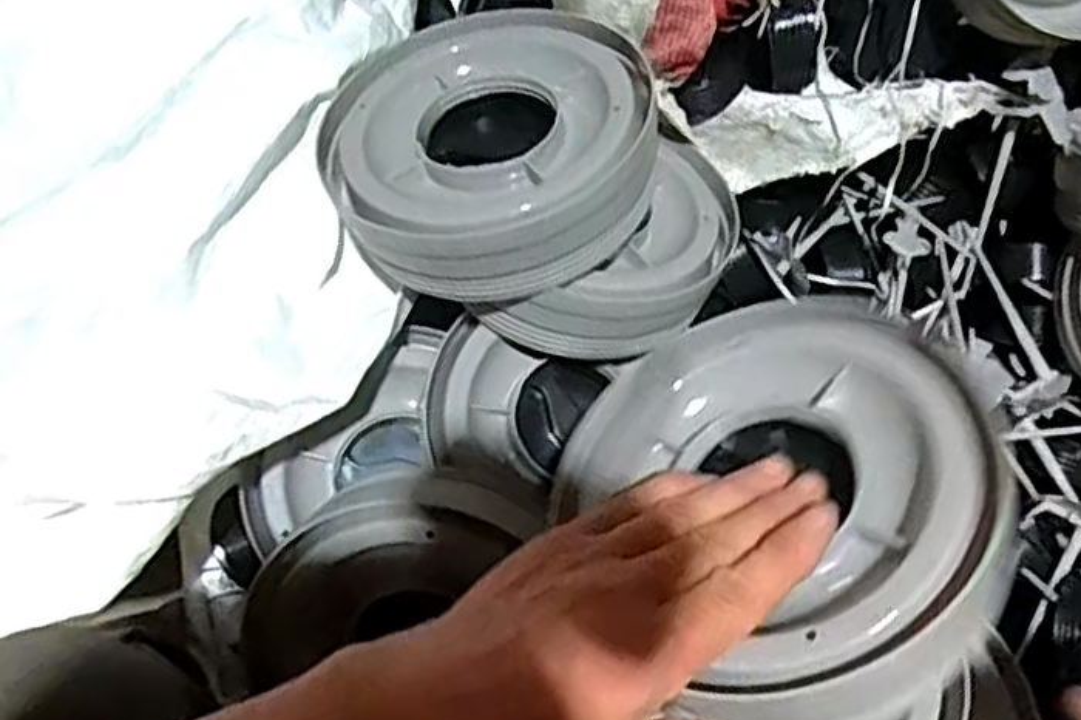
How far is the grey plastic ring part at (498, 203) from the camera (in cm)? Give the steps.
Edges: (317, 156), (657, 156)
True size: about 16.3 cm
Size in the image = 657 - 317 = 340 px
Focal length: about 930 px
Depth = focal length * true size / size in the image = 930 * 16.3 / 340 = 44.6 cm
